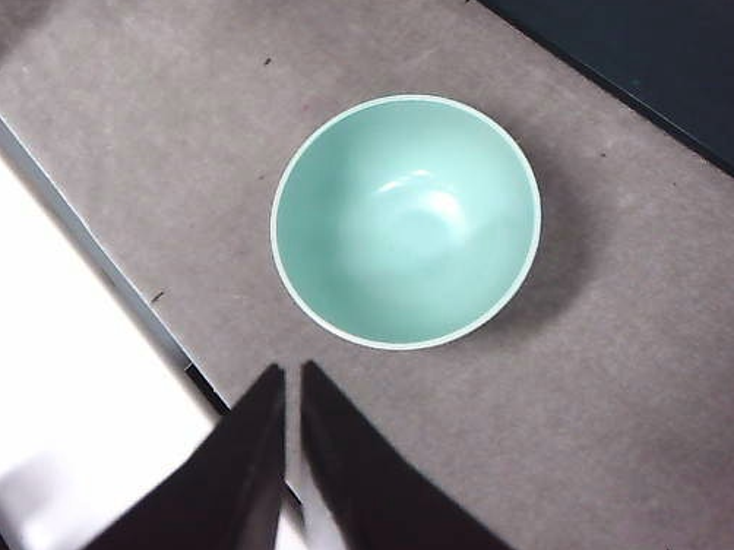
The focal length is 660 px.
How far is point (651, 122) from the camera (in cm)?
32.8
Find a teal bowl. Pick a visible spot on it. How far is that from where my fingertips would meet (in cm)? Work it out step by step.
Where the fingertips would meet: pixel (294, 384), depth ≈ 12.3 cm
Teal bowl: pixel (405, 212), depth ≈ 34.8 cm
Forward = object depth - fingertip depth = 34.8 - 12.3 = 22.5 cm
Right of the fingertips ≈ 6.1 cm
Down from the fingertips ≈ -3.7 cm
Distance = sqrt(forward^2 + right^2 + down^2) = sqrt(22.5^2 + 6.1^2 + (-3.7)^2) = 23.6 cm
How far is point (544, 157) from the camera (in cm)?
34.0
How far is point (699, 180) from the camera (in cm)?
31.3
